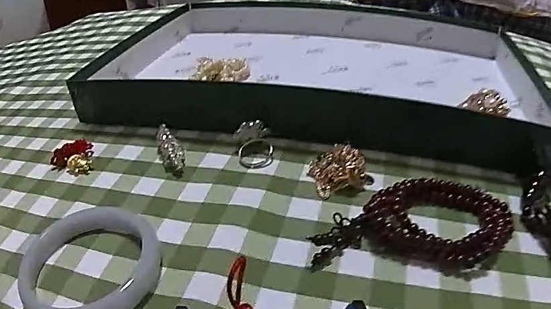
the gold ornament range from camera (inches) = 8.0
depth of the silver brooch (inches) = 9.0
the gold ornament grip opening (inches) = 1.1
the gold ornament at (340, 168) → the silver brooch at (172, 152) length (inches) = 3.7
